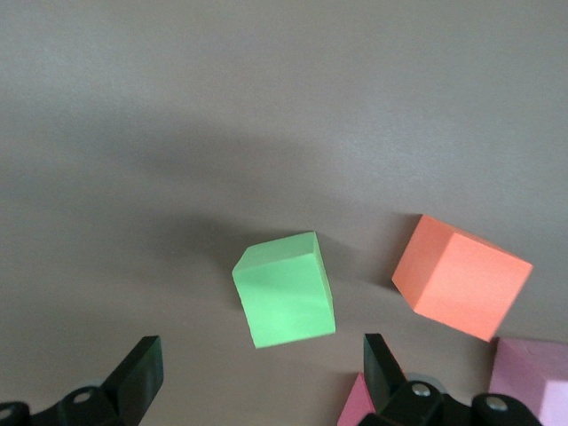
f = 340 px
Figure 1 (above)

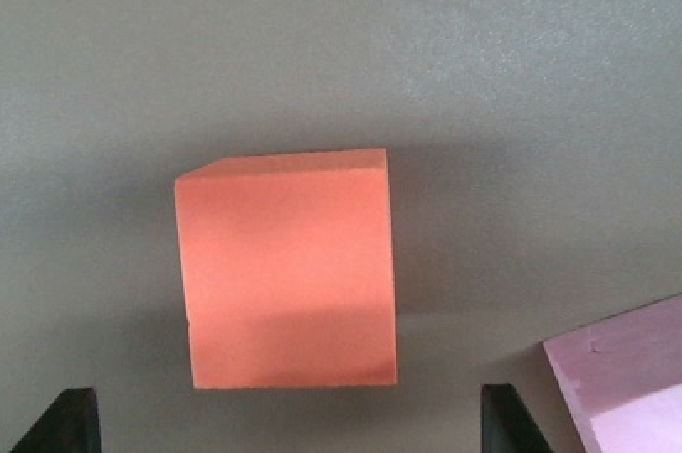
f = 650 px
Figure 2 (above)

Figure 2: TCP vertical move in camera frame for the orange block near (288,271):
up
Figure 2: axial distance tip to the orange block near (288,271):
2.0cm
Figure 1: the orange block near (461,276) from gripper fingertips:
14.7cm
